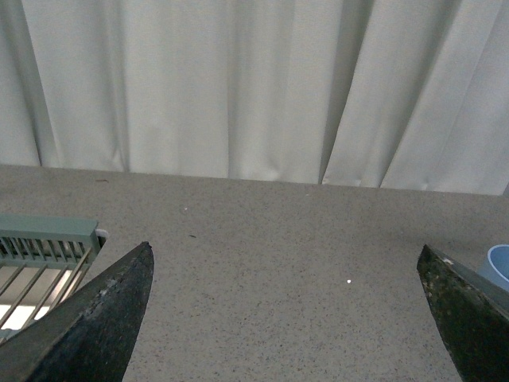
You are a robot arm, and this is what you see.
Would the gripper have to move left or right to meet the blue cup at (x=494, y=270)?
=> right
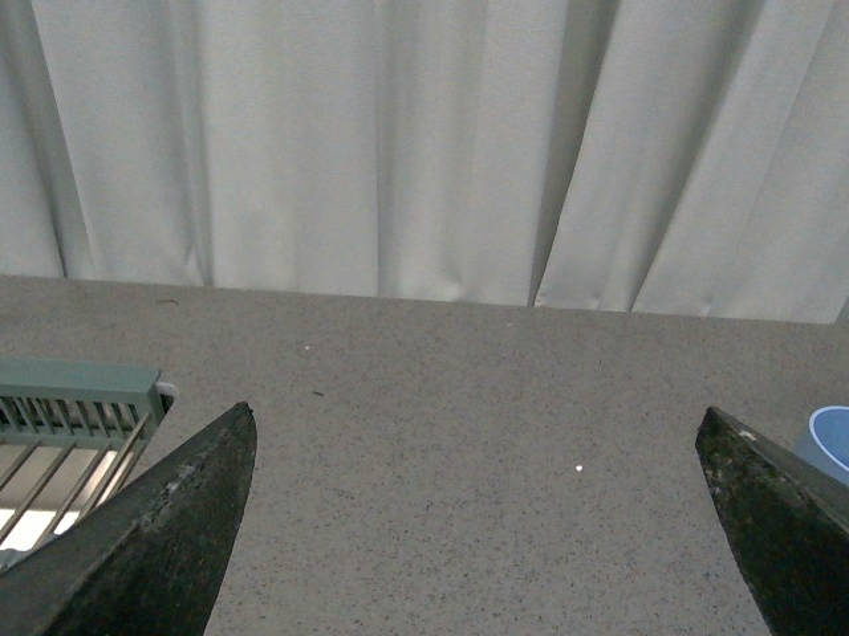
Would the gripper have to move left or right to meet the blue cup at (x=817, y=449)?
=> right
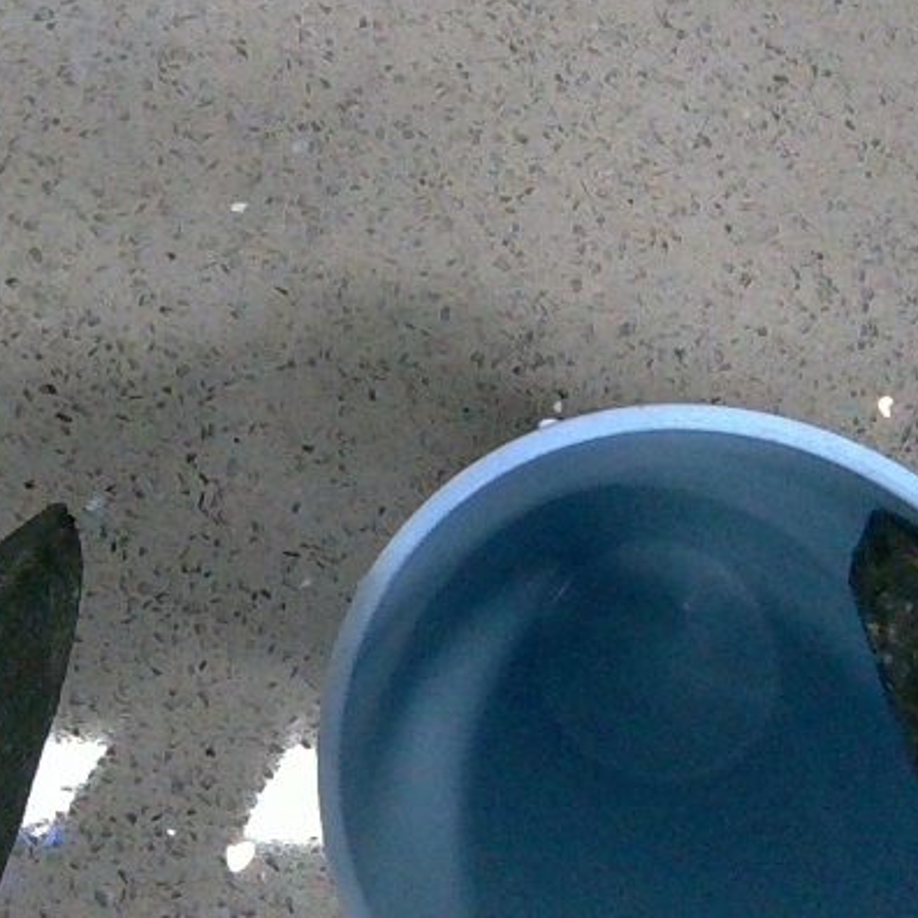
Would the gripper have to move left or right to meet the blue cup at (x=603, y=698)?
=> right
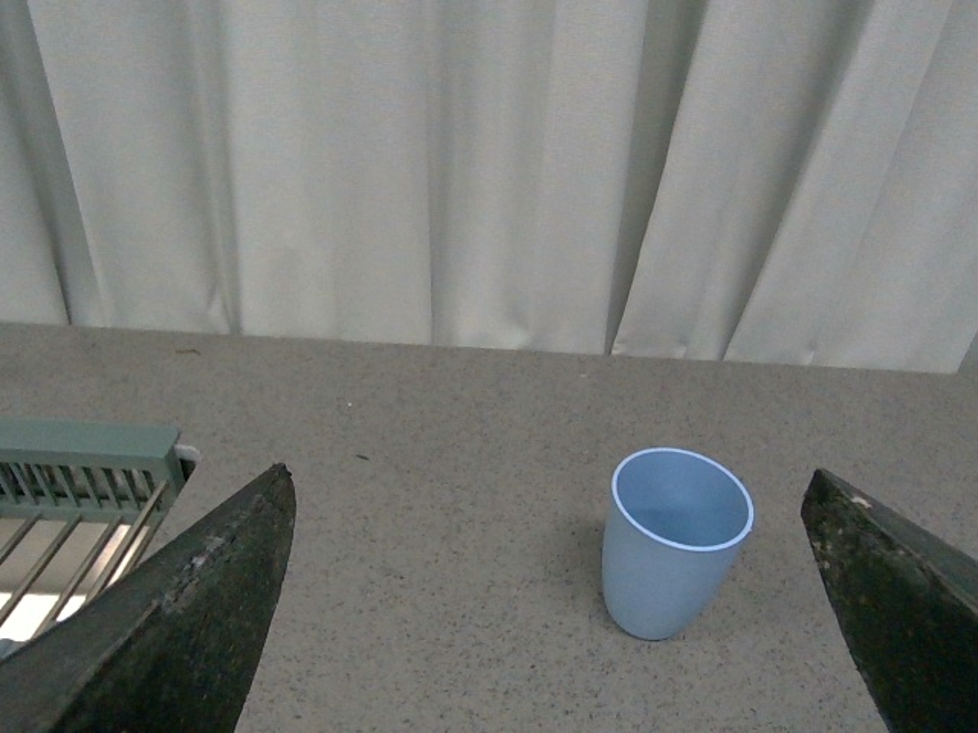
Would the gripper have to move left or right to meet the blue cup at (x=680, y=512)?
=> right
